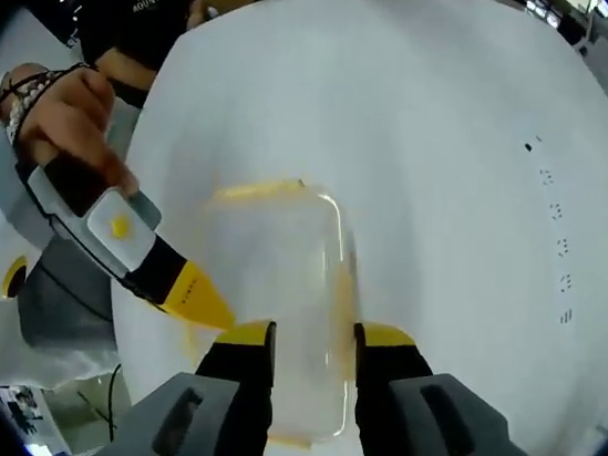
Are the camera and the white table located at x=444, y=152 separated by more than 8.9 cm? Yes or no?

yes

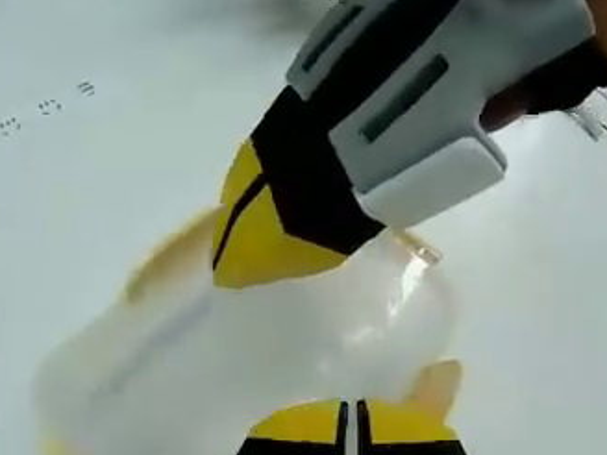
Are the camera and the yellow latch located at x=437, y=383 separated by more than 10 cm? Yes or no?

yes

